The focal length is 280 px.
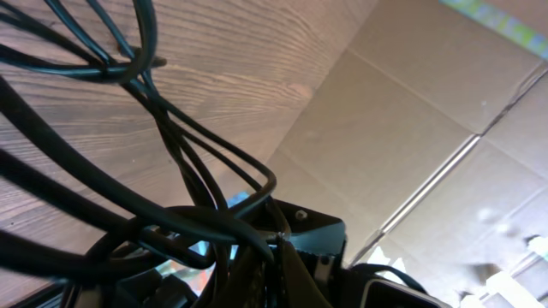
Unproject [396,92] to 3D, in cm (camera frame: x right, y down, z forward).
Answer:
(34.3, -17.4, 78.4)

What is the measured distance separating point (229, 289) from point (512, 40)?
89.3 cm

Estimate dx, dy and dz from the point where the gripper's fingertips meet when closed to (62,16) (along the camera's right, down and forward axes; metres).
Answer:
(-0.144, -0.128, 0.092)

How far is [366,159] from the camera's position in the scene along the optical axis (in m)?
0.849

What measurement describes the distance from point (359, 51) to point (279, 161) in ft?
1.400

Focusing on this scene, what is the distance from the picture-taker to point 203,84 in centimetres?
37.3

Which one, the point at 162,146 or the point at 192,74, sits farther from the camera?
the point at 162,146

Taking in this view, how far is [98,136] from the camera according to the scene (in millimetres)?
286

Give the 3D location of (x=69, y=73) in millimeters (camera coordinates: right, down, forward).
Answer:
(-162, -64, 217)

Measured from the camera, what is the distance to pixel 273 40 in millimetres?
446

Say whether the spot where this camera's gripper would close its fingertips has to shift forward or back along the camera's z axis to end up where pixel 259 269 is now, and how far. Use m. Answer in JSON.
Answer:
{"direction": "back", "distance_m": 0.025}

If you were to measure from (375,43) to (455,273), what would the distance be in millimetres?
708

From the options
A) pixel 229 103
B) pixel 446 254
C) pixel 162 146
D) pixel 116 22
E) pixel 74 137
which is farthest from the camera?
pixel 446 254

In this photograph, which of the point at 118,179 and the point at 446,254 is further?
the point at 446,254

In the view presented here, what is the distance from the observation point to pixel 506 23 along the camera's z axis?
2.176ft

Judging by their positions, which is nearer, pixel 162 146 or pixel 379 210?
pixel 162 146

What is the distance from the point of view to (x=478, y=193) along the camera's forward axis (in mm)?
748

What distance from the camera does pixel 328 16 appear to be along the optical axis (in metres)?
0.559

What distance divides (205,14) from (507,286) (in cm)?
99.2

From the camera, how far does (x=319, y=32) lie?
1.891ft

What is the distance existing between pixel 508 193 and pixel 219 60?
803 millimetres

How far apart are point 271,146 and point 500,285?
75.5 centimetres

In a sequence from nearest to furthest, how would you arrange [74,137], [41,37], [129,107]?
1. [41,37]
2. [74,137]
3. [129,107]

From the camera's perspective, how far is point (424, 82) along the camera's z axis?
752mm

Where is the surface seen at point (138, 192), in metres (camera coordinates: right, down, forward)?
(-0.207, 0.057, 0.421)

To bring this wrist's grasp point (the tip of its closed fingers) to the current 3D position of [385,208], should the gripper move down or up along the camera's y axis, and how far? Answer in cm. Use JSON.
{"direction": "down", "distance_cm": 13.2}

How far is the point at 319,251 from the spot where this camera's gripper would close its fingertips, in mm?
73
